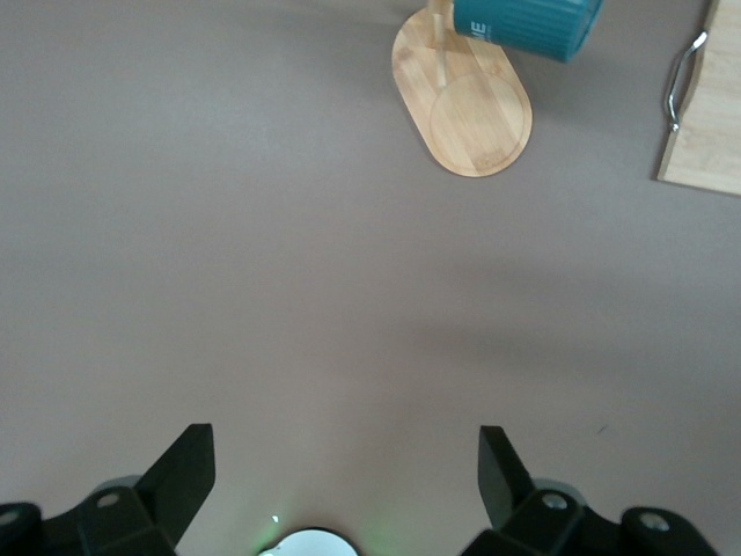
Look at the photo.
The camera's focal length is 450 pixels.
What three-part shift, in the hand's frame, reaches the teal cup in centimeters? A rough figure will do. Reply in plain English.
Roughly 14cm to the right, 24cm up and 20cm forward.
